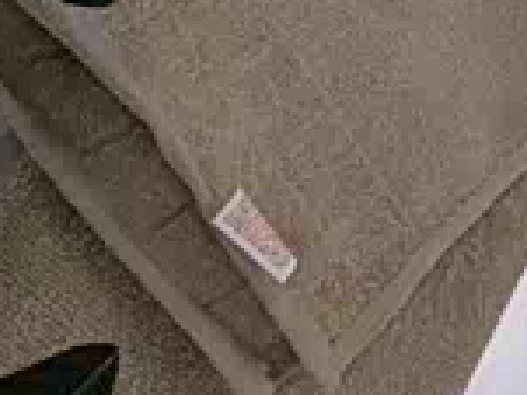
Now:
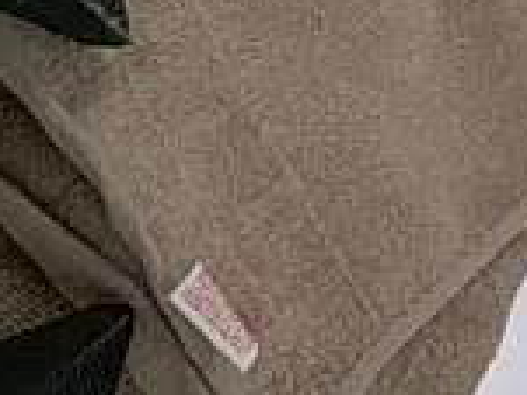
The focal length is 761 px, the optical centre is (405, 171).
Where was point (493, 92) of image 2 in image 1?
[519, 16]
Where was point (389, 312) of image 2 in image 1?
[426, 224]
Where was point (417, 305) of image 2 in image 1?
[452, 218]
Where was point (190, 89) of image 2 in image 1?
[234, 31]
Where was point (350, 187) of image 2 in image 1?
[385, 113]
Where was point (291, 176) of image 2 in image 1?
[330, 104]
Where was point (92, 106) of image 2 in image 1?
[142, 53]
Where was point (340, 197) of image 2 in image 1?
[376, 123]
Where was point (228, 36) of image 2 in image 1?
out of view
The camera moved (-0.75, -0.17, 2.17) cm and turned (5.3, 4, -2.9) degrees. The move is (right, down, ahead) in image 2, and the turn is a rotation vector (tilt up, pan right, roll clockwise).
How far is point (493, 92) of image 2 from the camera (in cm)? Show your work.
Match in image 1: (519, 16)
Lens distortion: small
Without the rotation = (519, 16) rotated by (-5.3, -4, 2.9) degrees = (470, 94)
Shift in x = 470 - 493 = -23 px
Pixels from centre = 470 - 405 = 65 px
Depth = (focal length * move right - pixels from centre * move ahead) / shift = (761 * (-0.75) - 65 * 2.17) / (-23) = (-570.75 - 141.05) / (-23) = -711.8 / (-23) = 30.9 cm
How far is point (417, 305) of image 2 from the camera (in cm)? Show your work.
Match in image 1: (452, 218)
Lens distortion: small
Without the rotation = (452, 218) rotated by (-5.3, -4, 2.9) degrees = (395, 290)
Shift in x = 395 - 417 = -22 px
Pixels from centre = 395 - 405 = -10 px
Depth = (focal length * move right - pixels from centre * move ahead) / shift = (761 * (-0.75) - (-10) * 2.17) / (-22) = (-570.75 - (-21.7)) / (-22) = -549.05 / (-22) = 25.0 cm
